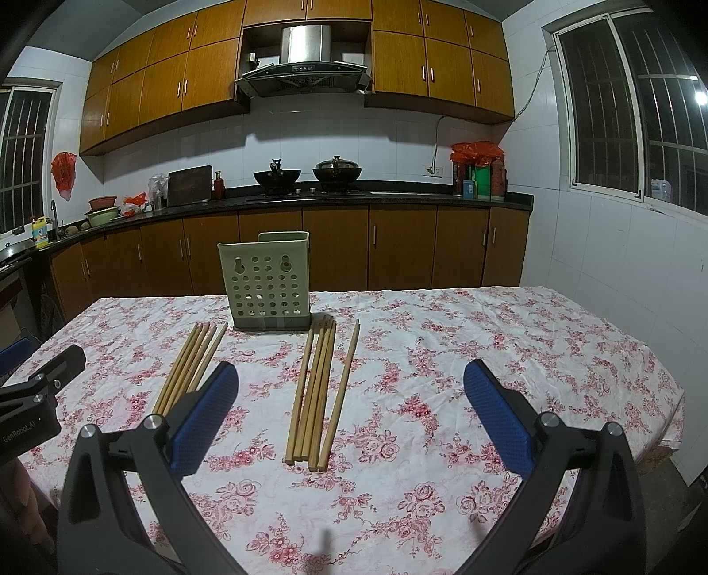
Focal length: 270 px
Is pixel (448, 300) nearer the camera than pixel (470, 244) is?
A: Yes
B: No
A
Is pixel (213, 475) more in the foreground than pixel (169, 177)?
A: Yes
B: No
A
Next, the distance between pixel (240, 306) and pixel (448, 300).
A: 33.8 inches
B: 7.2 inches
C: 15.6 inches
C
